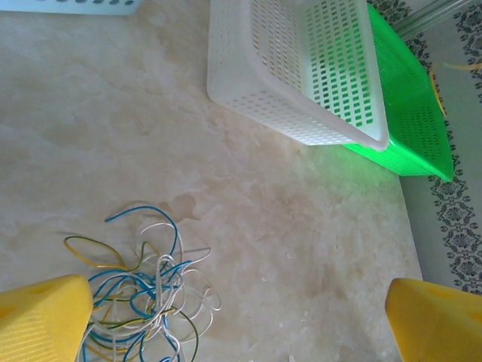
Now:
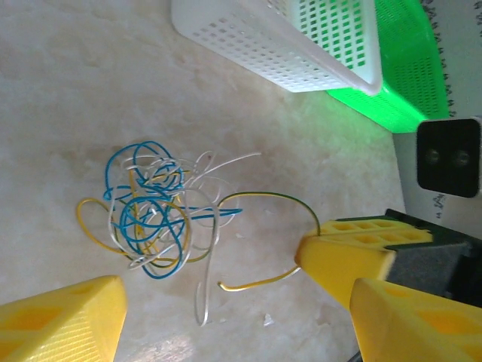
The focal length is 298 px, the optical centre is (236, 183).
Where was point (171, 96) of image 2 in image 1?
[206, 155]
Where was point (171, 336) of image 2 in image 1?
out of view
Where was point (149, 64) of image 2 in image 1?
[188, 129]
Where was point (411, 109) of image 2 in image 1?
[416, 158]
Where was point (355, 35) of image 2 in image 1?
[363, 96]
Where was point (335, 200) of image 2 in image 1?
[349, 243]
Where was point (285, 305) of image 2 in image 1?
[306, 346]
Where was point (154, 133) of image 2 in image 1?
[192, 189]
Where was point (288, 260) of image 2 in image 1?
[308, 302]
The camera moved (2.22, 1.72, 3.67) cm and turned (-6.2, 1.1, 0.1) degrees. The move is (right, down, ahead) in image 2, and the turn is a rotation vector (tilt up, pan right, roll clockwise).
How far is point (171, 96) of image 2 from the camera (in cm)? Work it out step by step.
Match in image 1: (206, 155)
Lens distortion: small
Without the rotation = (206, 155) rotated by (6.2, -1.1, -0.1) degrees = (200, 122)
Disparity in x = 200 - 171 = 29 px
Pixels from centre = 200 - 236 = -36 px
Depth = (focal length * move right - pixels from centre * move ahead) / disparity = (298 * 2.22 - (-36) * 3.67) / 29 = (661.56 - (-132.12)) / 29 = 793.68 / 29 = 27.4 cm
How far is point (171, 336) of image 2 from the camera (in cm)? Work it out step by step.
Match in image 1: out of view, so can't triangulate
Depth by eye: about 23.8 cm
